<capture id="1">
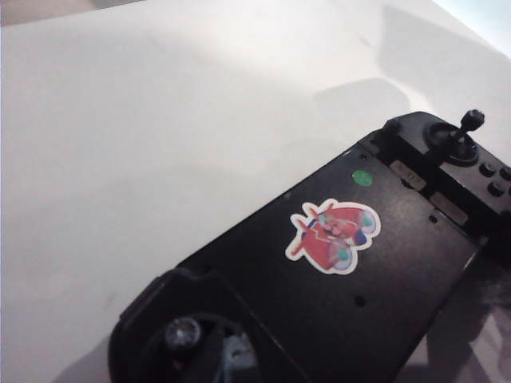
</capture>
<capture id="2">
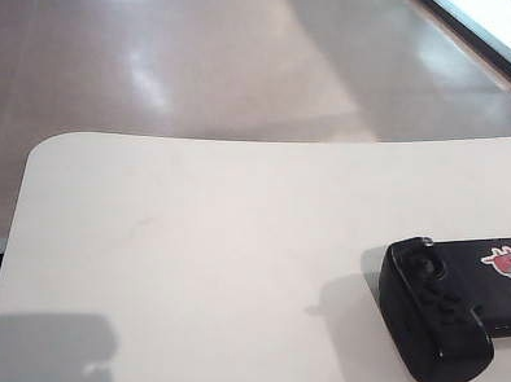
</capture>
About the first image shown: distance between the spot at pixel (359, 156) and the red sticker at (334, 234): 5 centimeters
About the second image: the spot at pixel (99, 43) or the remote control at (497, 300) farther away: The spot at pixel (99, 43)
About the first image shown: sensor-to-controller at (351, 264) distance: 15 centimeters
